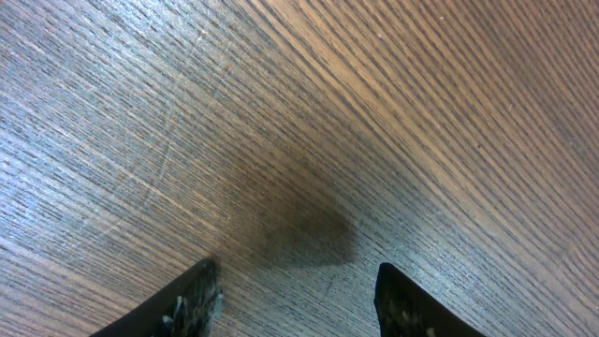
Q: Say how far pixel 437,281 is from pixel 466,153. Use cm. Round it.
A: 5
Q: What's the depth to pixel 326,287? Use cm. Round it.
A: 11
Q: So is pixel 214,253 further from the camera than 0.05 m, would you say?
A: yep
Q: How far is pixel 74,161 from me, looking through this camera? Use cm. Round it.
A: 8
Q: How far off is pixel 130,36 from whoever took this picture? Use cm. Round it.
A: 8
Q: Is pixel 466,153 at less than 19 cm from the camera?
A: yep
